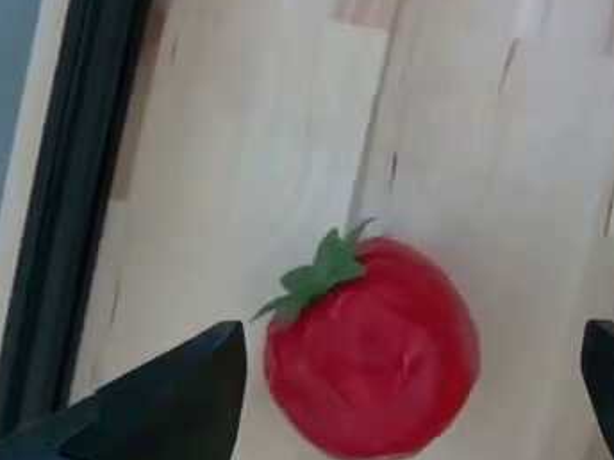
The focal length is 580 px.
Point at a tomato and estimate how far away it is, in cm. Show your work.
Position in the image: (373, 334)
Endpoints: (291, 272), (446, 427)
Size in pixels = √((446 - 291)² + (427 - 272)²) = 219 px
Real size ≈ 6.4 cm
Depth = focal length × real size / size in pixels = 580 × 6.4 / 219 = 16.9 cm
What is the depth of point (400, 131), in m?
0.217
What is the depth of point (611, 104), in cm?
20.8
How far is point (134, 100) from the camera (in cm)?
22.9
